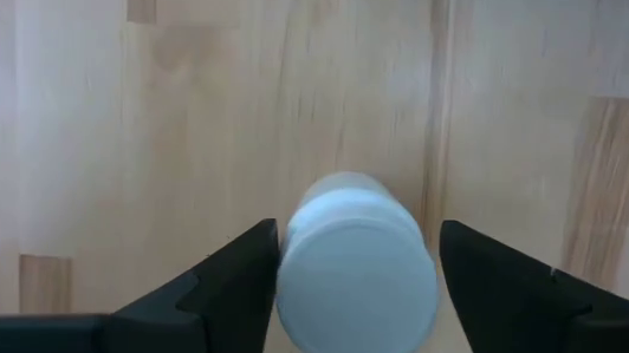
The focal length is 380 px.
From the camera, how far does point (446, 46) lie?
14.4 cm

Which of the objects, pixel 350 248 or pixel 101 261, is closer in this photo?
pixel 350 248

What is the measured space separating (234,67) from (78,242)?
0.098m

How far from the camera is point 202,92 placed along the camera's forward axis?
15.1cm

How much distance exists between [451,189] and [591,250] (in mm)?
62

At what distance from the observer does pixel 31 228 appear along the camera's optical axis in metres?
0.162

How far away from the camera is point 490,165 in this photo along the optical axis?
148mm

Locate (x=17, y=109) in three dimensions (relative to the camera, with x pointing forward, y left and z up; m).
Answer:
(0.156, 0.120, 0.027)

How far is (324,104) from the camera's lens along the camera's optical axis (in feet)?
0.489

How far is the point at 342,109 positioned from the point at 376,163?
0.025 metres

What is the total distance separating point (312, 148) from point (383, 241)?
75 mm

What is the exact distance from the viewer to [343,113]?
5.87 inches

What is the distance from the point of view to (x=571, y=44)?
0.141m

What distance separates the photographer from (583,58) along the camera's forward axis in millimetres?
141

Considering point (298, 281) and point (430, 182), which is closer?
point (298, 281)

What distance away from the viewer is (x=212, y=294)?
0.210 feet

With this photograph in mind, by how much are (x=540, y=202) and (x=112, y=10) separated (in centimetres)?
18.5

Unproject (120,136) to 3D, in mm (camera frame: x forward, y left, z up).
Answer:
(155, 78, 16)

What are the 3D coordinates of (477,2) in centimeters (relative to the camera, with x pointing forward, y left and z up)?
(14.1, -6.2, 6.6)

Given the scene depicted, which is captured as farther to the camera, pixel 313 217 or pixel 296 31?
pixel 296 31

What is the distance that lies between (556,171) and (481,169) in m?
0.029
